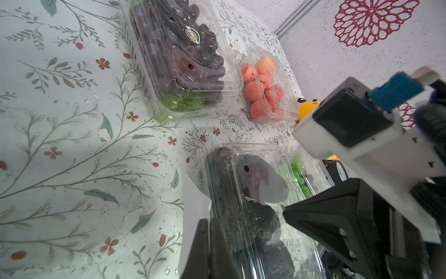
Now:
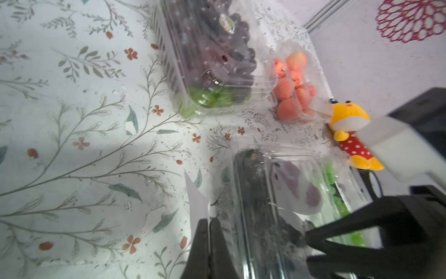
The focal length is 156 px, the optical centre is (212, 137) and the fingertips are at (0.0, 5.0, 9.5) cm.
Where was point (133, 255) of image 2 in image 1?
[111, 256]
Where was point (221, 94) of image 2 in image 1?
[191, 99]
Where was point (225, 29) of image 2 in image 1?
[192, 39]
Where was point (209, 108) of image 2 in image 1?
[181, 112]
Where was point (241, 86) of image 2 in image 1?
[212, 91]
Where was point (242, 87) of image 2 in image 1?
[213, 91]
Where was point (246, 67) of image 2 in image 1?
[215, 73]
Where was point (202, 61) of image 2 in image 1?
[170, 69]
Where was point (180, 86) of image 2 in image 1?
[151, 93]
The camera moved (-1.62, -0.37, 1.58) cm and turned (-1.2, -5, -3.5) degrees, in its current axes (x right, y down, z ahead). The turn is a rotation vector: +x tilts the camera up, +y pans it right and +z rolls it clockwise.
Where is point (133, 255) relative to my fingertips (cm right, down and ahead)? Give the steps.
In image 1: (111, 256)
Lens distortion: small
With the camera's turn undone = (111, 256) rotated by (1.2, 5, 3.5) degrees = (124, 239)
Disparity in y = 239 - 255 = -16 px
Pixels from centre = 239 - 137 = 102 px
Depth = (focal length × move down - pixels from centre × move ahead) / disparity = (156 × (-0.37) - 102 × 1.58) / (-16) = (-57.72 - 161.16) / (-16) = -218.88 / (-16) = 13.7 cm
Right of the camera ≈ -6.9 cm
Down from the camera ≈ 9.7 cm
From the fingertips = (right, down, depth) - fingertips = (-6.9, 9.7, 13.7) - (0.0, 5.0, 9.5) = (-6.9, 4.7, 4.2) cm
Would closing now pinch that exact spot? no
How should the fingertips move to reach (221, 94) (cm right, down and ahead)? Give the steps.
In image 1: (191, 99)
Lens distortion: small
With the camera's turn undone = (191, 99) rotated by (1.2, 5, 3.5) degrees = (207, 95)
Disparity in x = 207 - 221 = -14 px
Pixels from centre = 207 - 212 = -5 px
Depth = (focal length × move right - pixels from centre × move ahead) / disparity = (156 × (-1.62) - (-5) × 1.58) / (-14) = (-252.72 - (-7.9)) / (-14) = -244.82 / (-14) = 17.5 cm
Right of the camera ≈ 1.0 cm
Down from the camera ≈ -4.6 cm
From the fingertips = (right, down, depth) - fingertips = (1.0, -4.6, 17.5) - (0.0, 5.0, 9.5) = (1.0, -9.6, 8.0) cm
Would closing now pinch that exact spot? no
